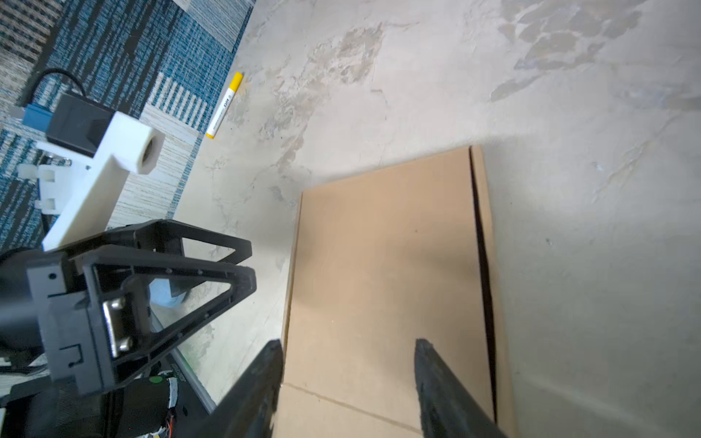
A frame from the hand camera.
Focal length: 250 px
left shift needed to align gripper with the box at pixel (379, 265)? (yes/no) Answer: No
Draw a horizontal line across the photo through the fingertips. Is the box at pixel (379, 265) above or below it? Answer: Above
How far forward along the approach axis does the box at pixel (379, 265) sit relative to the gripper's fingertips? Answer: Roughly 7.4 cm
